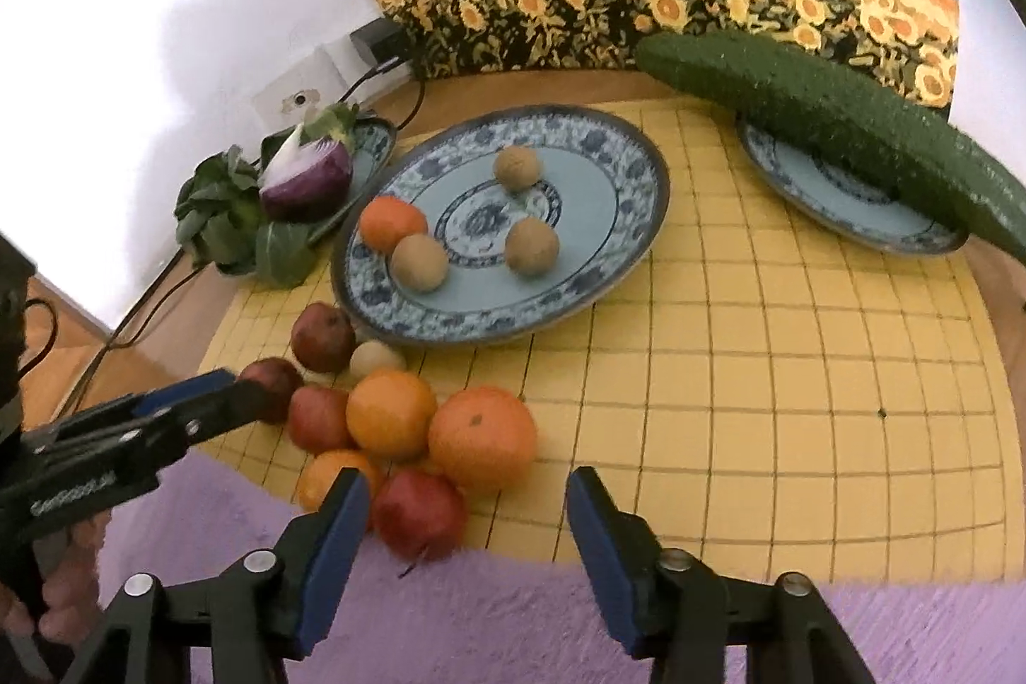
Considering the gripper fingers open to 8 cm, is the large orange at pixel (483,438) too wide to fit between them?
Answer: no
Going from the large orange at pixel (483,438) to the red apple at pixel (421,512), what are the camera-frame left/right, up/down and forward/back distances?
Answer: left: 1.9 cm, then down: 2.3 cm, then back: 0.1 cm
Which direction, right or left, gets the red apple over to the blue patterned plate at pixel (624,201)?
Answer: right
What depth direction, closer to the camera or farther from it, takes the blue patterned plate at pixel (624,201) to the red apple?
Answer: closer
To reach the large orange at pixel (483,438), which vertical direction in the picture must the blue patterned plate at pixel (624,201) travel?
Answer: down
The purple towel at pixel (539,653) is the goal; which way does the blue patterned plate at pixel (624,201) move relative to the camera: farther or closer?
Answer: closer
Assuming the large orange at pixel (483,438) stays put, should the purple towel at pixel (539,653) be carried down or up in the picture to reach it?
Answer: up
